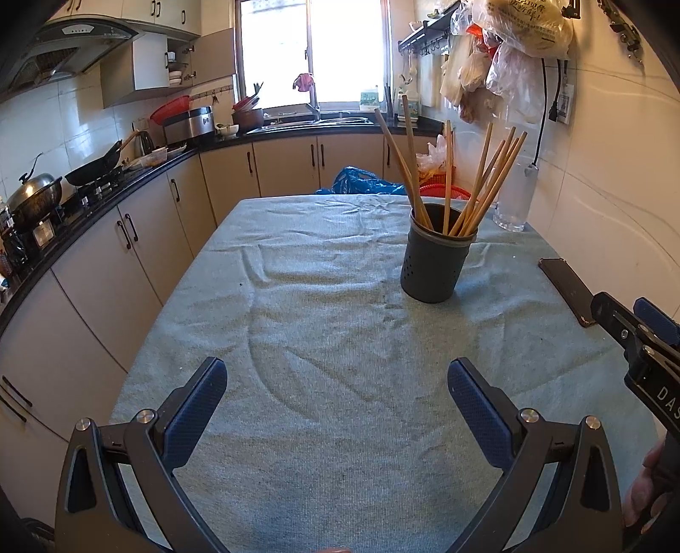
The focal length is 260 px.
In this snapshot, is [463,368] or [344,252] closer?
[463,368]

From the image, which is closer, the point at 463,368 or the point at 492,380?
the point at 463,368

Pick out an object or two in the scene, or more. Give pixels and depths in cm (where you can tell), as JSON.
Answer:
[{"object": "stove counter", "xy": [85, 199]}, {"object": "black phone", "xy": [568, 289]}, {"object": "clear glass mug", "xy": [516, 196]}, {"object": "dark grey utensil holder", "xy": [433, 265], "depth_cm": 28.0}]

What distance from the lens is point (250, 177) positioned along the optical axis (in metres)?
1.40

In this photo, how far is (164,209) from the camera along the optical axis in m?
1.02

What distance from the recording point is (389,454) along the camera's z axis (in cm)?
17.9

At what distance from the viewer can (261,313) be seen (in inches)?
12.03

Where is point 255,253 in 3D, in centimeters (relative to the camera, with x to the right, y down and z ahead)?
(-13.2, -4.8, 40.5)

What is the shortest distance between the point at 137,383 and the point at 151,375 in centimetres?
2.2

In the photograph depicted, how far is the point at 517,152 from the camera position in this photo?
204 millimetres

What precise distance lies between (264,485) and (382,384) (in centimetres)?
14.1

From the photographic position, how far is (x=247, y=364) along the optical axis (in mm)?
249

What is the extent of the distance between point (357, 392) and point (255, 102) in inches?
72.20

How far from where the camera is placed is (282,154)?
1319mm

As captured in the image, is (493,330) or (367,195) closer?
(493,330)

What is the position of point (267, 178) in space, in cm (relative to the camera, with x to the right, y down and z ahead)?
(-41.3, -61.7, 140.9)

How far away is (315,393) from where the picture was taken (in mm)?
227

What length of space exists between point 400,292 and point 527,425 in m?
0.28
